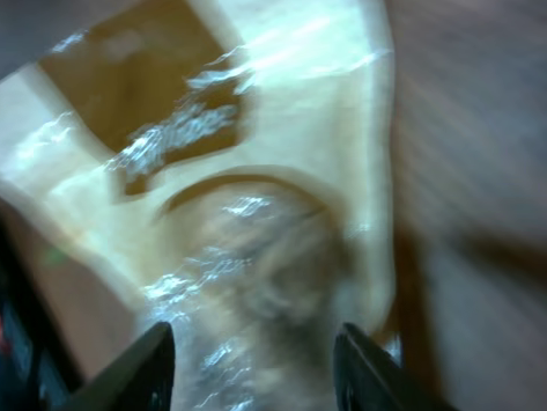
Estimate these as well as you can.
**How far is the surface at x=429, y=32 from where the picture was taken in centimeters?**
10.8

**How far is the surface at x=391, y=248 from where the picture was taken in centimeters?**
12.4

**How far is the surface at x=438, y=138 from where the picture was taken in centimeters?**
11.2

